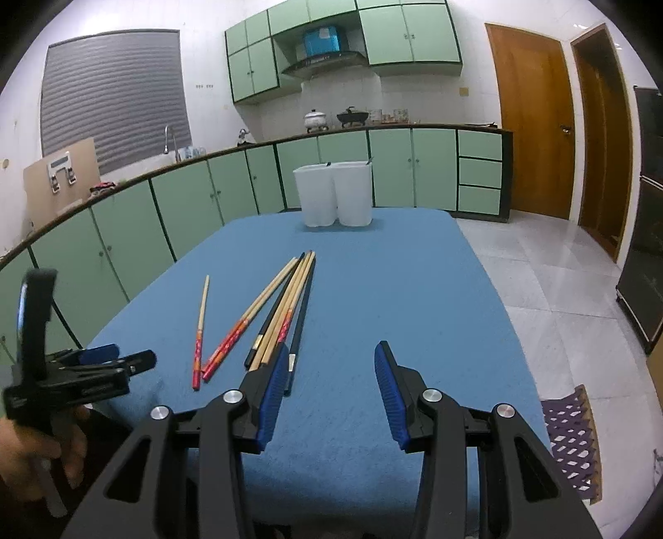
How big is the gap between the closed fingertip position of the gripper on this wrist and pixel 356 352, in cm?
9.8

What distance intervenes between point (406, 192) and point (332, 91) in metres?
1.400

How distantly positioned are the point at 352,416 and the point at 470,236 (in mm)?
1736

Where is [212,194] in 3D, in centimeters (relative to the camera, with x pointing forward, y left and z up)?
(163.3, 86.9, 64.3)

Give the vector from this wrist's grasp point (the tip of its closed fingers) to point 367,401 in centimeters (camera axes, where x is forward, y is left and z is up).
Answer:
(4.6, -2.6, -5.3)

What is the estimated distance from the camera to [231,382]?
0.670ft

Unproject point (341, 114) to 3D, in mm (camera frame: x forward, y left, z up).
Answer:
(1957, -88, 1528)

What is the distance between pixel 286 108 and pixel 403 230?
280.2 cm

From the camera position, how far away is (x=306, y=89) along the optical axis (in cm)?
219.4

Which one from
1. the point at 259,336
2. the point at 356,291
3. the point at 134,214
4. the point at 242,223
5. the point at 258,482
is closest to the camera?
the point at 258,482

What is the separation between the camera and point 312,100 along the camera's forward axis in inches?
88.54

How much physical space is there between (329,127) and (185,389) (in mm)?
2785

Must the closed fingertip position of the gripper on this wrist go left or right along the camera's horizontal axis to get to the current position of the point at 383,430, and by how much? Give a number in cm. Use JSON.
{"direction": "right", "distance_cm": 3.5}

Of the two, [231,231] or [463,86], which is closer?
[231,231]

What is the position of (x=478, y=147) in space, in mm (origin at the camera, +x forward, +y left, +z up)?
(1497, -1114, 1021)

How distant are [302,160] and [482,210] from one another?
1.647 meters

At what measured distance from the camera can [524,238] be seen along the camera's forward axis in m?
1.451

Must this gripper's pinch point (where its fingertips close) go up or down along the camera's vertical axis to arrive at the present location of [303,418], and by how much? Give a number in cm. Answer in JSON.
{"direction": "down", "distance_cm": 6.5}

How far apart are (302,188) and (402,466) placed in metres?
0.471

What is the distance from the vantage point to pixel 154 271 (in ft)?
4.298

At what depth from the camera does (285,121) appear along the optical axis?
8.191 feet

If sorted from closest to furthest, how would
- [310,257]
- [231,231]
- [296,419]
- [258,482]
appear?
[258,482] → [296,419] → [310,257] → [231,231]

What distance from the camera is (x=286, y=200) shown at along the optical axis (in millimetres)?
2473

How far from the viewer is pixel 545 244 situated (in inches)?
52.37

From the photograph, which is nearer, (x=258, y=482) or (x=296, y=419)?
(x=258, y=482)

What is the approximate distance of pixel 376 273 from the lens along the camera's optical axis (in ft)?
1.089
